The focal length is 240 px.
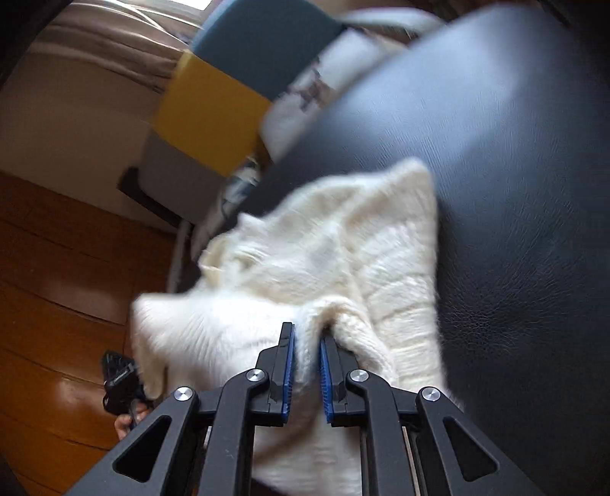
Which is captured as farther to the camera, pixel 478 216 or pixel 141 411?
pixel 141 411

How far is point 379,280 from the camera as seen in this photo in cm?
13.6

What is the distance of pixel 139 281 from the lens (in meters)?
1.258

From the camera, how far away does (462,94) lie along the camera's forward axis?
5.66 inches

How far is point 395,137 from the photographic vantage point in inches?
8.04

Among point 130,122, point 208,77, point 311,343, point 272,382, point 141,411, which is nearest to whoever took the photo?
point 272,382

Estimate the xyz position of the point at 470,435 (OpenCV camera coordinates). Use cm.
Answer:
(4.9, 4.9, 4.2)

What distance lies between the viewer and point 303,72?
0.580 metres

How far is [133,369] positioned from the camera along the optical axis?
0.861ft

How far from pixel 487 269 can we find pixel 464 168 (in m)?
0.083

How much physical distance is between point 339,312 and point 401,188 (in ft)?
0.314

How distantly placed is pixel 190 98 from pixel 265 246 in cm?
86.6

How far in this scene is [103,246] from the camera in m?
1.147

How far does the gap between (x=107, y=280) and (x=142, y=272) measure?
0.865 feet

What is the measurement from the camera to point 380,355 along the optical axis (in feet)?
0.321

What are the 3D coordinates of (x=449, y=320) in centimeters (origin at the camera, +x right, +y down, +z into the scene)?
(9.1, 3.3, 12.3)
